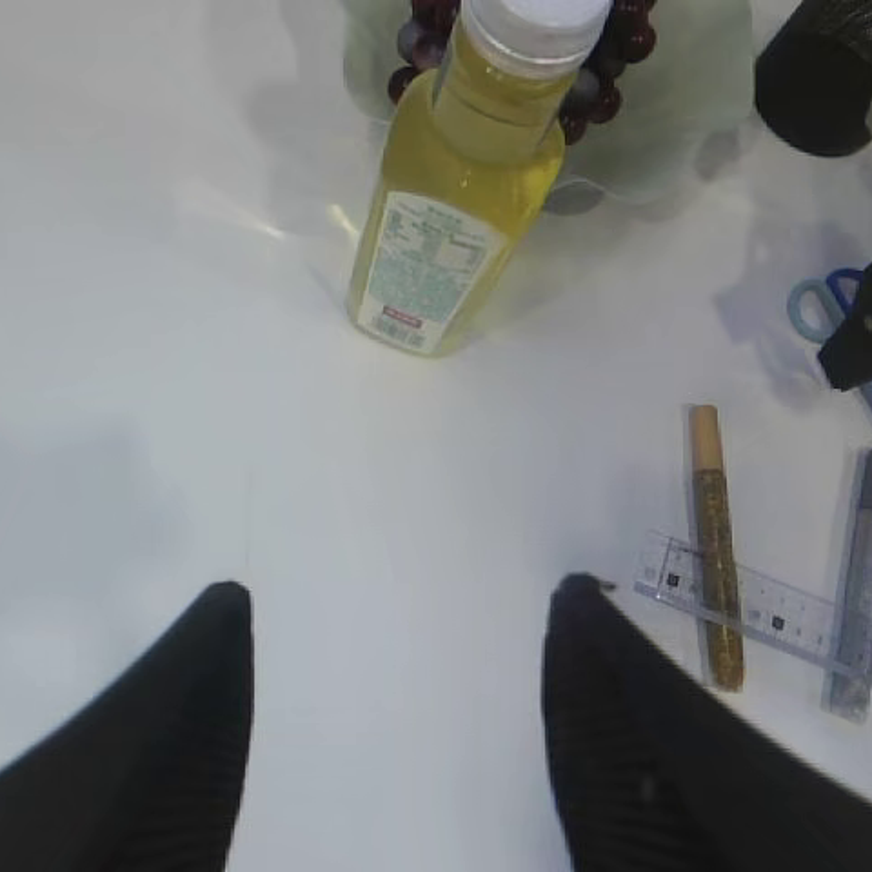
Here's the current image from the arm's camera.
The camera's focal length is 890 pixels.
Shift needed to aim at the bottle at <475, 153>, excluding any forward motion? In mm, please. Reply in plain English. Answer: You'd go 26 mm to the right and 45 mm up.
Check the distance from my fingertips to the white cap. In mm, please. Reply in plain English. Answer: Around 188 mm, I'd say.
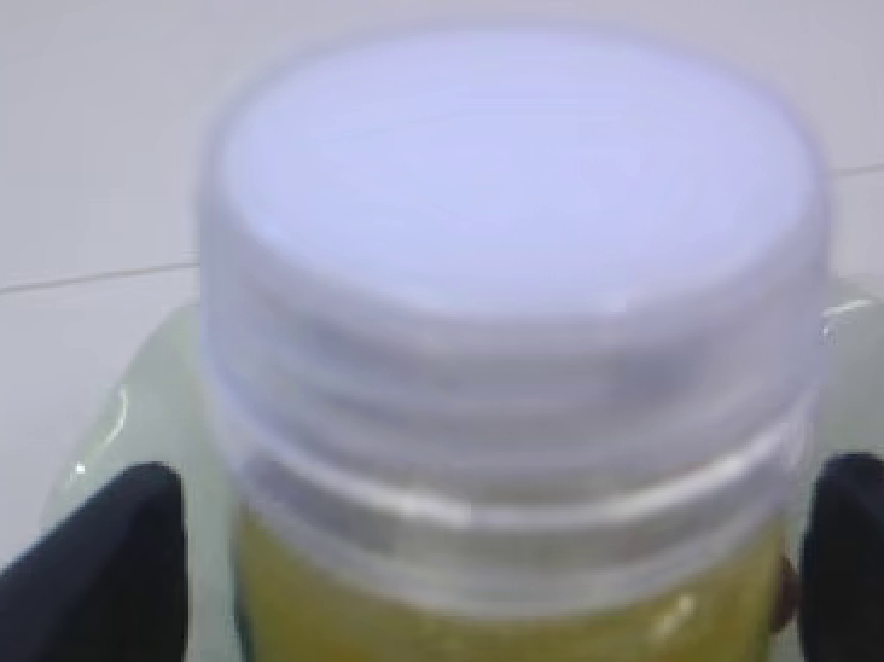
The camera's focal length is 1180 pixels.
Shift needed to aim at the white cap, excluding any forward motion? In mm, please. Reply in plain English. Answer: You'd go 3 mm to the left and 42 mm up.
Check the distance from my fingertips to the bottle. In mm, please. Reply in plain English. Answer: Around 57 mm, I'd say.
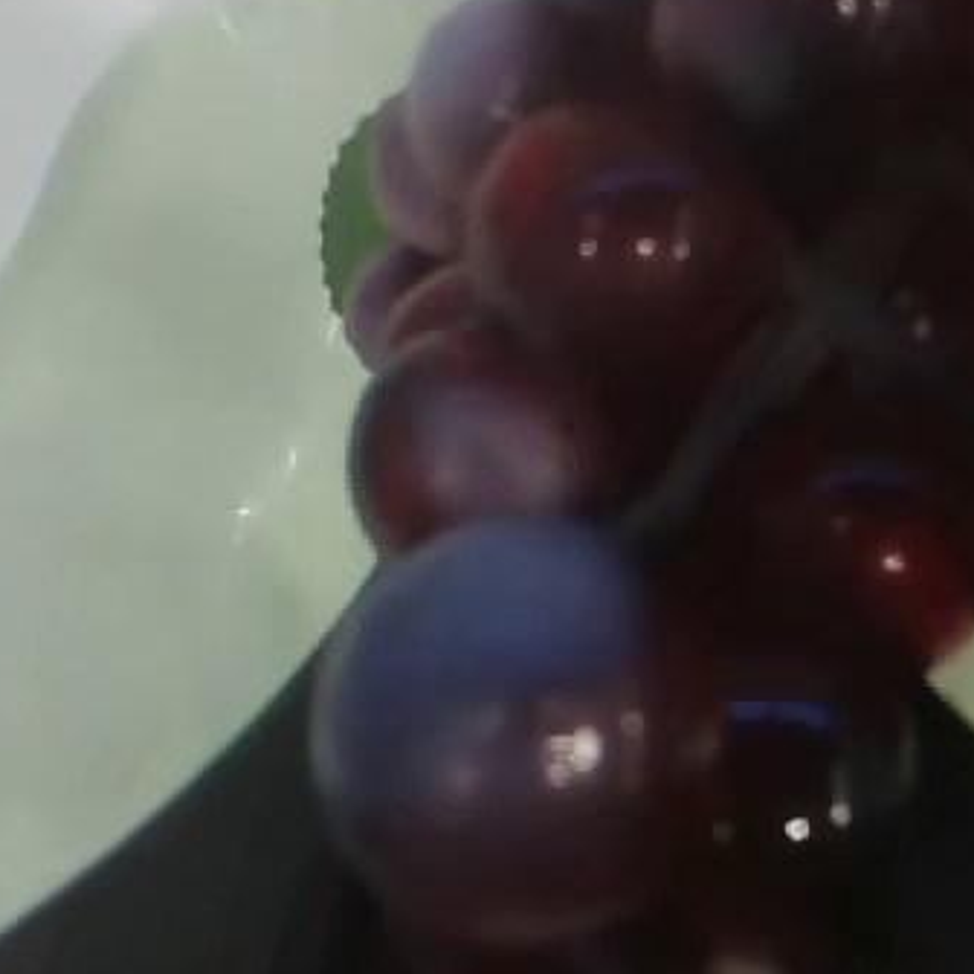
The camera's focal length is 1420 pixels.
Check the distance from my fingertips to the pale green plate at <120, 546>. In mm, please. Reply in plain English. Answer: Around 124 mm, I'd say.
